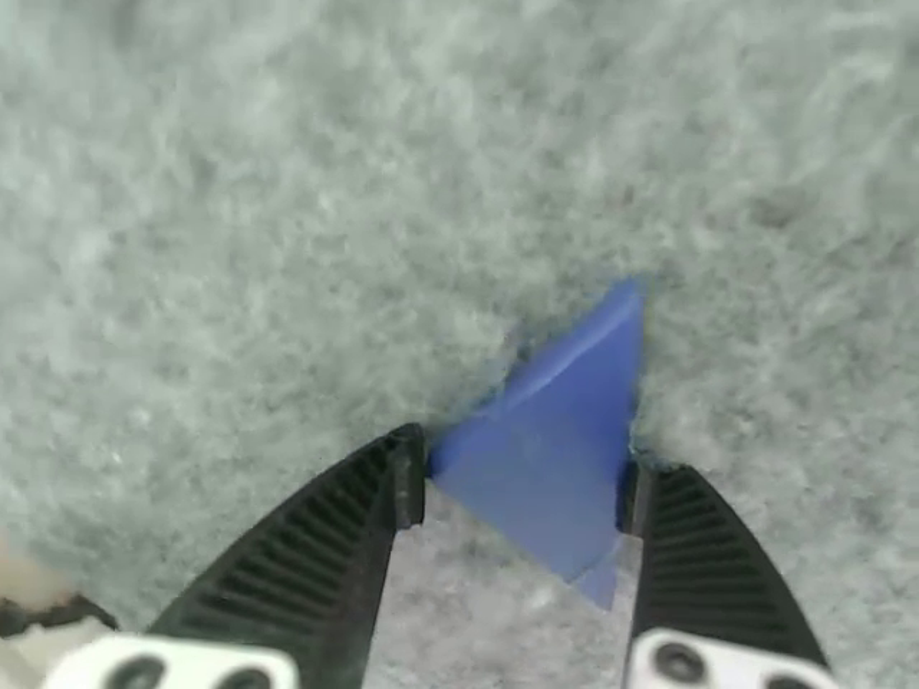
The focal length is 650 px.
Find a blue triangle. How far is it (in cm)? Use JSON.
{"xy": [534, 462], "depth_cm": 11.7}
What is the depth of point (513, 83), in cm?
9.1
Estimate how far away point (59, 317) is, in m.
0.112
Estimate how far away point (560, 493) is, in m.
0.118
